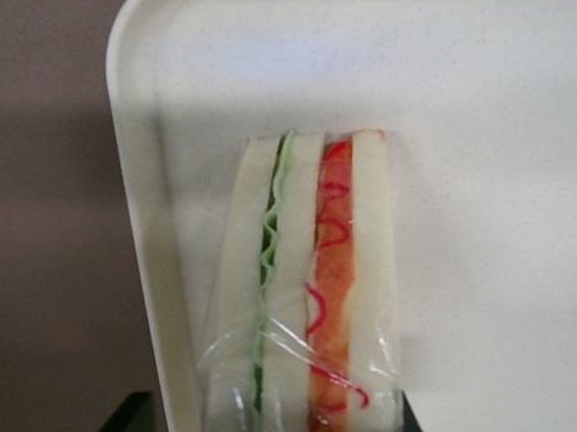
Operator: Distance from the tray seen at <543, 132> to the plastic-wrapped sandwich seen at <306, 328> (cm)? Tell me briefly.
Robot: Roughly 10.6 cm.
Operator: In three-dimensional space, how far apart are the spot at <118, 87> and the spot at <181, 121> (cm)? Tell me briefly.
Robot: Estimated: 2.2 cm.
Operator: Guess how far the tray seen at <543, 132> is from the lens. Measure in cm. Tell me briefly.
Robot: 15.9 cm, roughly.
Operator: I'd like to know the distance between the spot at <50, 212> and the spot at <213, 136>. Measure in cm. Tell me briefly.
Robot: Estimated: 7.2 cm.
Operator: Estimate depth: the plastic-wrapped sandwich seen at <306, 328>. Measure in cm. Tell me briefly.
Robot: I'd estimate 13.5 cm.
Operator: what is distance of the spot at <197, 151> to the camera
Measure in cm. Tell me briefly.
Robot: Approximately 17.1 cm.
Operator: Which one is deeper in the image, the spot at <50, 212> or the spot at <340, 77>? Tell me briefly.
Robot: I think the spot at <50, 212>.
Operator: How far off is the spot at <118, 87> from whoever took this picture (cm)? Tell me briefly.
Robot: Around 16.3 cm.
